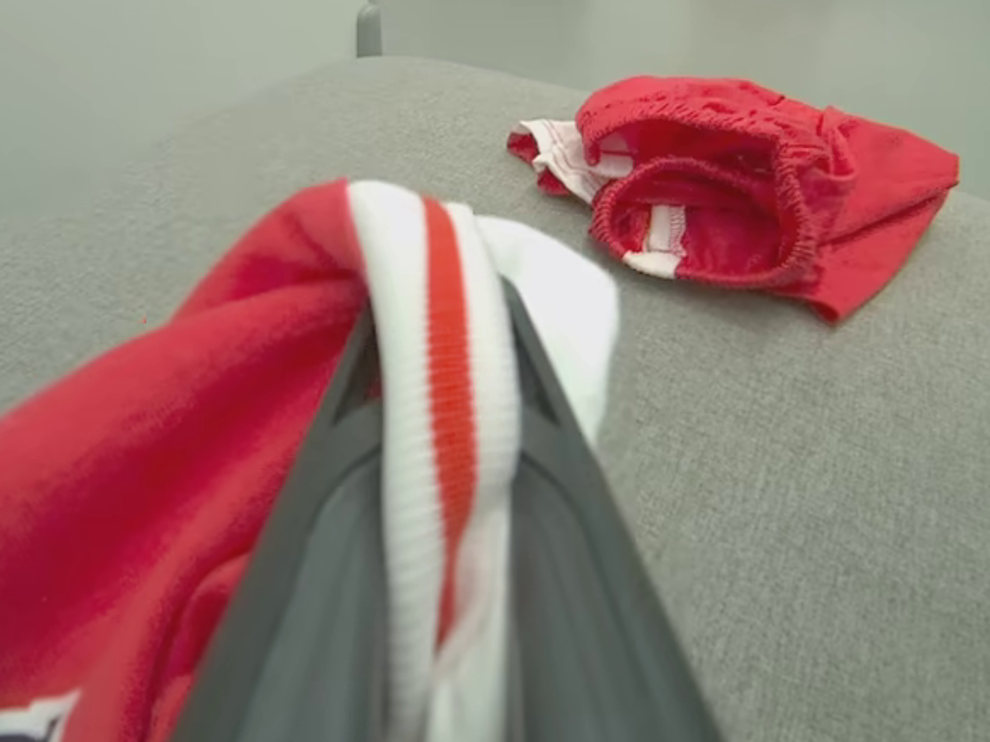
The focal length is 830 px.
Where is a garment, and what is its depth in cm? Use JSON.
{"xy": [754, 191], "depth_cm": 31.8}
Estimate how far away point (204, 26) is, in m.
0.802
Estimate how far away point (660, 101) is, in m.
0.336
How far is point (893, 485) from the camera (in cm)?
25.1
